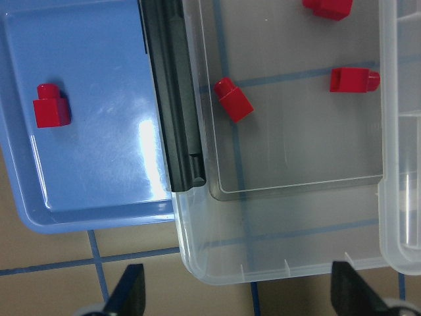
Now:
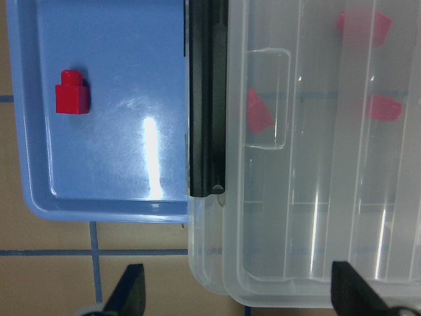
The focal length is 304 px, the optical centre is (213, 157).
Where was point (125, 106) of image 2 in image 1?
[105, 112]
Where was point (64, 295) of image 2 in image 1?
[73, 305]
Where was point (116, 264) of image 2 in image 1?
[120, 269]
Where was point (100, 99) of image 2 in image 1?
[80, 108]
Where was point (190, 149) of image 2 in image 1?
[165, 145]
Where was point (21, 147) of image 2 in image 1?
[9, 167]
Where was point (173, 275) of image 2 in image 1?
[177, 272]
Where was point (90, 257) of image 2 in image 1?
[93, 265]
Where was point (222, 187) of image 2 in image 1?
[203, 179]
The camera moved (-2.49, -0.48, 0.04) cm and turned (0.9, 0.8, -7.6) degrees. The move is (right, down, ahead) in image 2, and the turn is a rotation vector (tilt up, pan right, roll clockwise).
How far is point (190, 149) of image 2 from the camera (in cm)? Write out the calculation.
Same point in image 1: (165, 145)
Lens distortion: small
Corrected for the turn = (165, 145) rotated by (-0.9, -0.8, 7.6) degrees = (162, 143)
Parallax in x = 162 - 190 = -28 px
Pixels from centre = 162 - 213 = -51 px
Depth = (focal length * move right - pixels from centre * move ahead) / parallax = (304 * (-2.49) - (-51) * 0.04) / (-28) = (-756.96 - (-2.04)) / (-28) = -754.92 / (-28) = 27.0 cm
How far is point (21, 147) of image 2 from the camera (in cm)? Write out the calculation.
Same point in image 1: (9, 167)
Lens distortion: small
Corrected for the turn = (9, 167) rotated by (-0.9, -0.8, 7.6) degrees = (3, 144)
Parallax in x = 3 - 21 = -18 px
Pixels from centre = 3 - 213 = -210 px
Depth = (focal length * move right - pixels from centre * move ahead) / parallax = (304 * (-2.49) - (-210) * 0.04) / (-18) = (-756.96 - (-8.4)) / (-18) = -748.56 / (-18) = 41.6 cm
